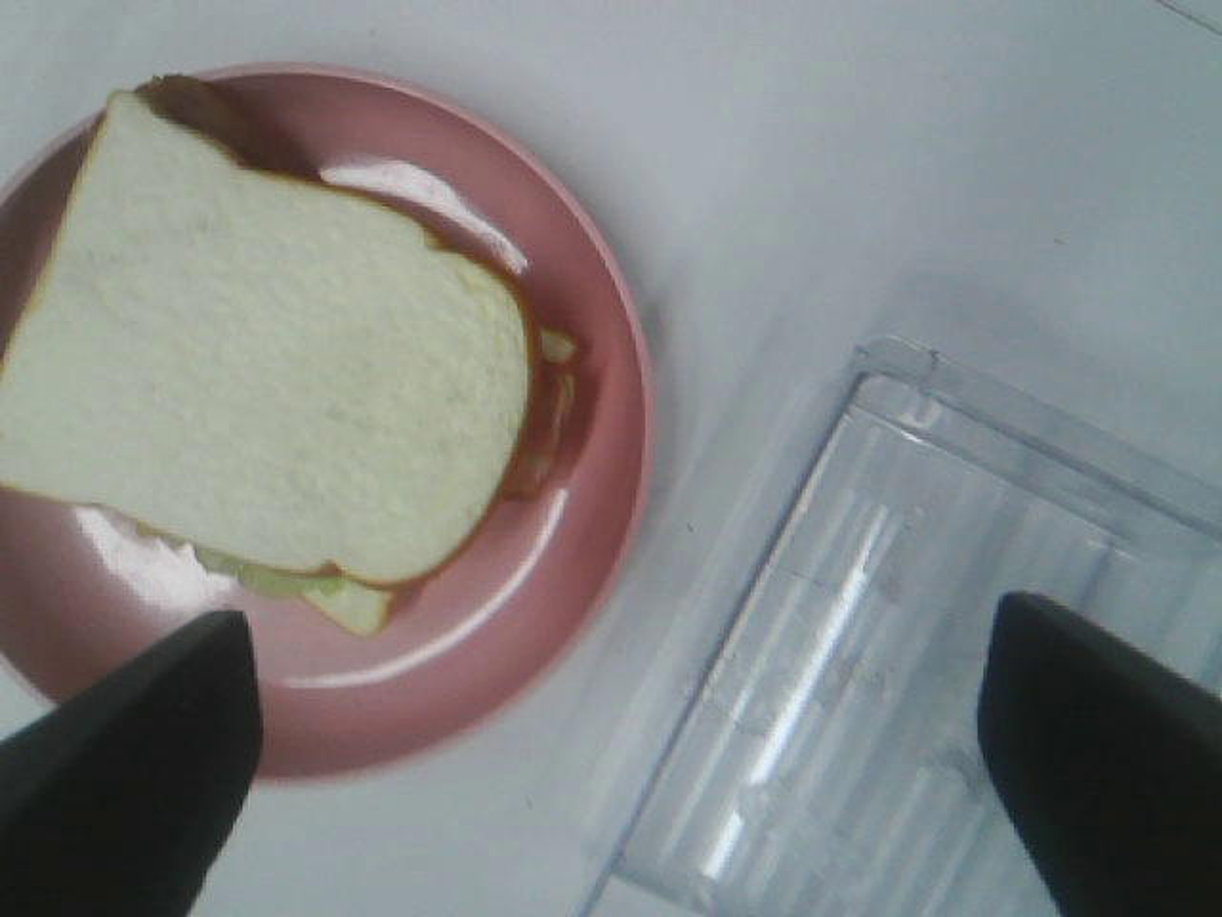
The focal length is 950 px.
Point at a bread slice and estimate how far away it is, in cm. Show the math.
Pixel: (256, 367)
Edge pixels: (40, 277), (505, 468)
Span in the image = √((505 - 40)² + (468 - 277)²) = 503 px
Physical span ≈ 13.0 cm
Depth = focal length · physical span / span in the image = 950 · 13.0 / 503 = 24.6 cm
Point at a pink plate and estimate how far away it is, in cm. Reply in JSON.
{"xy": [90, 591], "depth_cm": 28.4}
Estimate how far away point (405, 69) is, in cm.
29.5
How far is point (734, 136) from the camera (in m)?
0.301
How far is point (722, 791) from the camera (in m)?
0.308
